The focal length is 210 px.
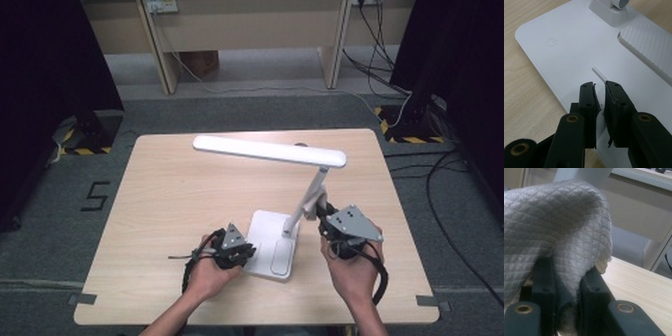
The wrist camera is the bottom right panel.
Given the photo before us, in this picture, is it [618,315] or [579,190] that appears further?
[579,190]

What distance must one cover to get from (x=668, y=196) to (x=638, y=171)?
0.263 metres

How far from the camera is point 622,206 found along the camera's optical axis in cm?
165.2

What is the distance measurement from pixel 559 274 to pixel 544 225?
22 mm

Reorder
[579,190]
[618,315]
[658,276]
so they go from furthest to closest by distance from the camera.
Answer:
[658,276], [579,190], [618,315]

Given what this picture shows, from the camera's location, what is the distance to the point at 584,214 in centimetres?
9.2

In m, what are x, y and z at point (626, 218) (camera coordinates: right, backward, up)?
(0.275, -1.691, 0.250)

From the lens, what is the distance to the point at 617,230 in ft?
8.526

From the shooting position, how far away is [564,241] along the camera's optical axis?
9.3 centimetres

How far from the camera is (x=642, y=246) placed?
2.423 metres

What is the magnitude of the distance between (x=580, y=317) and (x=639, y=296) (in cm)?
38.5

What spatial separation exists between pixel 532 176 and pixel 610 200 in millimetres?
644

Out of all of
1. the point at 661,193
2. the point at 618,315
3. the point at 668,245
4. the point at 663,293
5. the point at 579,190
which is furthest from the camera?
the point at 668,245

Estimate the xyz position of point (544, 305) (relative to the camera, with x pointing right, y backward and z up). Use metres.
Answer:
(-0.015, -0.071, -0.018)

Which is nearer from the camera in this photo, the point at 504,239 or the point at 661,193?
the point at 504,239

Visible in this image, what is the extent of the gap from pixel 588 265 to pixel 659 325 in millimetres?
345

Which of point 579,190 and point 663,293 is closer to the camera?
point 579,190

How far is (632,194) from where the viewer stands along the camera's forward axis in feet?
5.226

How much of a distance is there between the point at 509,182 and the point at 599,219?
184.8 cm

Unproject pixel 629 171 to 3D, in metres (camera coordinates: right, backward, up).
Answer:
(0.260, -1.497, 0.527)

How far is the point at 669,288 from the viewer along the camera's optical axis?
51.2 cm

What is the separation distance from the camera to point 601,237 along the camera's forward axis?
96 millimetres

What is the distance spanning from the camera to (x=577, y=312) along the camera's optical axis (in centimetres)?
8.2
